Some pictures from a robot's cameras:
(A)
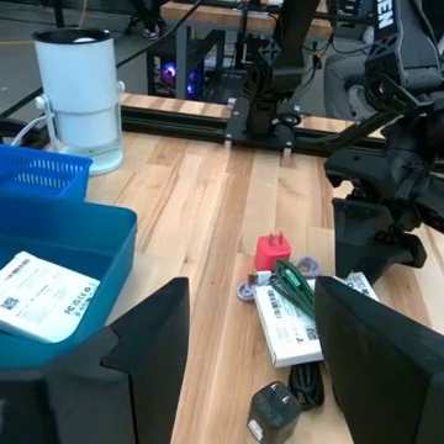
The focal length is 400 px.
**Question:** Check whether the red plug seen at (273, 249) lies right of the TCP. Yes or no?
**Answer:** Yes

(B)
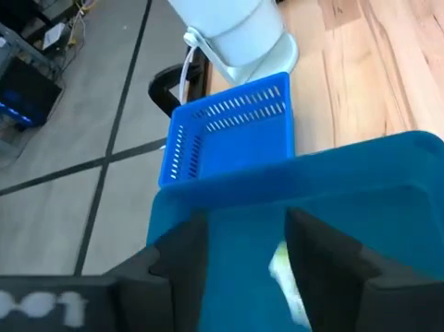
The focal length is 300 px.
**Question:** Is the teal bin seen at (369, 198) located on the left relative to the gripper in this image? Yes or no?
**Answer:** No

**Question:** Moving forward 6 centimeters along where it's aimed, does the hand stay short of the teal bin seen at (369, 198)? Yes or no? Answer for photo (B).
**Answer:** Yes

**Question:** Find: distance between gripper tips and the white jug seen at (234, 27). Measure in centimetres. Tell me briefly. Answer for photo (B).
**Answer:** My estimate: 27.5 centimeters.

